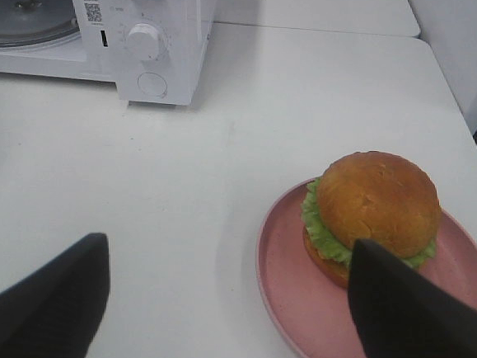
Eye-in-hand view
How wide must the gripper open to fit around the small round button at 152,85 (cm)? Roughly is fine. 3 centimetres.
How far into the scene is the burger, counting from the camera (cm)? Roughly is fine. 31 centimetres.
